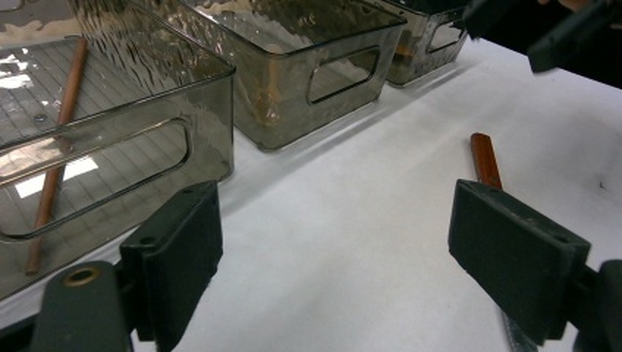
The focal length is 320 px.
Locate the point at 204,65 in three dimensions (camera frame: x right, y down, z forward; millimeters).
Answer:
(-62, -65, 186)

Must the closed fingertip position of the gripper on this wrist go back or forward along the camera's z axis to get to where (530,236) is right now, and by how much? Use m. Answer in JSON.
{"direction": "back", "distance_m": 0.044}

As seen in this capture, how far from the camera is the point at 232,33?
0.199m

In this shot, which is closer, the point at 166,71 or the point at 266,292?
the point at 266,292

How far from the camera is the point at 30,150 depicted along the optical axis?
0.113 m

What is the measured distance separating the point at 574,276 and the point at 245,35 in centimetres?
39.5

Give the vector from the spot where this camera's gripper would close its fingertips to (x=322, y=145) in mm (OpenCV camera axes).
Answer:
(-1, -32, 142)

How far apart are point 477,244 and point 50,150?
0.488ft

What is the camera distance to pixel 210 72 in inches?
7.25

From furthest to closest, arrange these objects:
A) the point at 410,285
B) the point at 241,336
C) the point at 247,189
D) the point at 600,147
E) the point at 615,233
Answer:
the point at 600,147
the point at 615,233
the point at 247,189
the point at 410,285
the point at 241,336

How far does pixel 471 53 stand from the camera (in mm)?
456

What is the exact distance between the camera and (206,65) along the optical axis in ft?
0.607

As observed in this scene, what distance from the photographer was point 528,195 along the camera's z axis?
24.8 cm

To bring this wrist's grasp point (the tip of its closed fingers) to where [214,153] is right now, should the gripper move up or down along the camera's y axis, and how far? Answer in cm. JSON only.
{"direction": "up", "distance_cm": 2.1}

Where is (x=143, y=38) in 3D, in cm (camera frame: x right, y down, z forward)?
(-12.1, -9.9, 22.7)

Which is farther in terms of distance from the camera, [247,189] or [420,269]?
[247,189]

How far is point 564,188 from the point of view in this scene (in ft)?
0.859

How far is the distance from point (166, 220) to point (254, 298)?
10.0 cm

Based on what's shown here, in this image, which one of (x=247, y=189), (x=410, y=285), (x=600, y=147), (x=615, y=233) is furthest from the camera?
(x=600, y=147)

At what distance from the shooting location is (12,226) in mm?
124

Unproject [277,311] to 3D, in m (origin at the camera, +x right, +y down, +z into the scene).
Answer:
(-0.016, 0.067, 0.156)

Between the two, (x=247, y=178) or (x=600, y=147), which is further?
(x=600, y=147)

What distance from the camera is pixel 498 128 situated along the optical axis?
0.317 m

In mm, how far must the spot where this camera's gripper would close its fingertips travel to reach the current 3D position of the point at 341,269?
79

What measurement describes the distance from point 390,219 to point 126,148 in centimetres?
18.5

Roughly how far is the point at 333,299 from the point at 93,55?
0.311 metres

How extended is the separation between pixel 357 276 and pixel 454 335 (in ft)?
0.183
